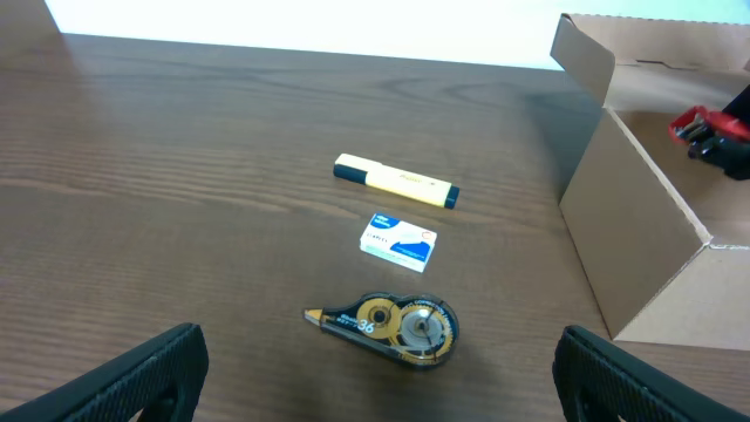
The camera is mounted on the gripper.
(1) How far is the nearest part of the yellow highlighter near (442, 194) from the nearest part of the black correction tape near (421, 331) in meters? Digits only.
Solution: 0.10
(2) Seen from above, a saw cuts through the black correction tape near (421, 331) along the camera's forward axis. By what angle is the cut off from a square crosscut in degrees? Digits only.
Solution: 6
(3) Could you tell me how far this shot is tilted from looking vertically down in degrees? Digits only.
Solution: 46
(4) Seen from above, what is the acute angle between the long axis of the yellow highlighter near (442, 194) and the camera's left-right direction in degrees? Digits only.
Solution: 21
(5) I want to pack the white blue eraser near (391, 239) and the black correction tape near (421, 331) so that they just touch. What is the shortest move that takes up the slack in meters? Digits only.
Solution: 0.03
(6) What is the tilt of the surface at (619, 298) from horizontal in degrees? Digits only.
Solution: 88
